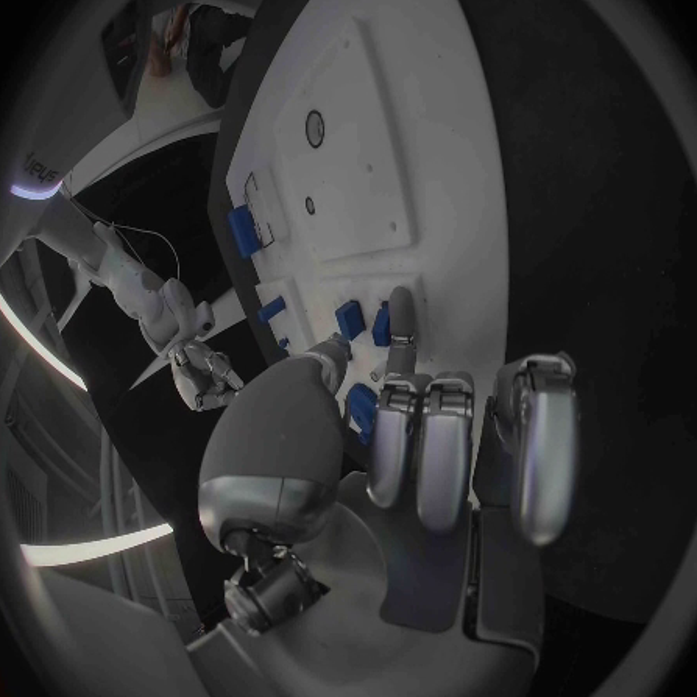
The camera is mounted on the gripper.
Input: Is the point at (499, 275) farther from the camera than the point at (516, 170)?
Output: Yes
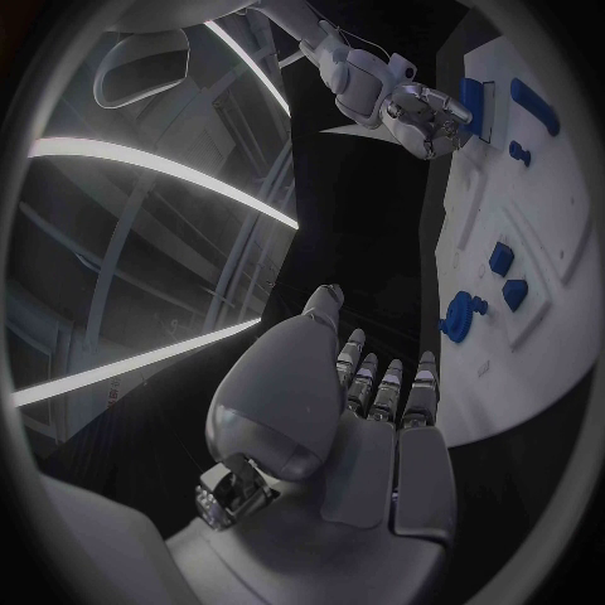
Input: Is the point at (376, 167) farther from the camera than the point at (448, 276)?
Output: Yes
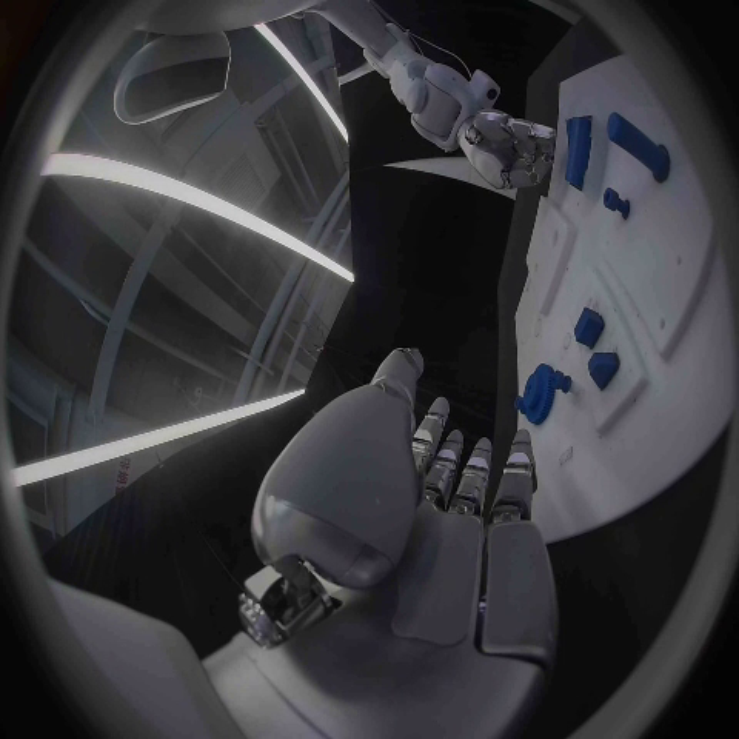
Input: Is the point at (538, 384) farther from the camera than the point at (373, 183)?
Output: No
